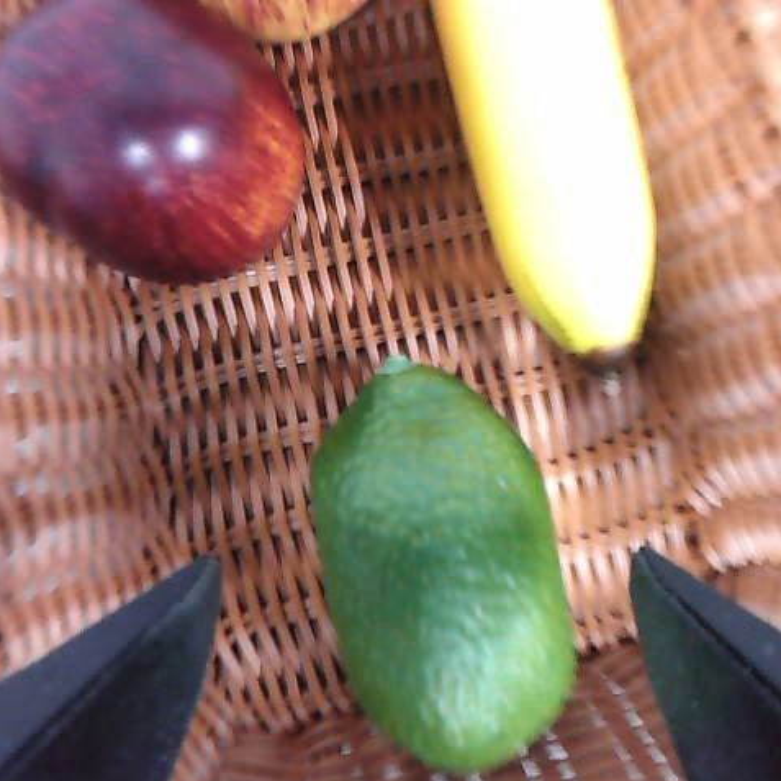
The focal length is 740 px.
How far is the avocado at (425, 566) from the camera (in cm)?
15.3
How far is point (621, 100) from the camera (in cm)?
16.6
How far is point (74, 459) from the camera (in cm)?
17.0
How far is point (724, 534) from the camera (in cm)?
18.5
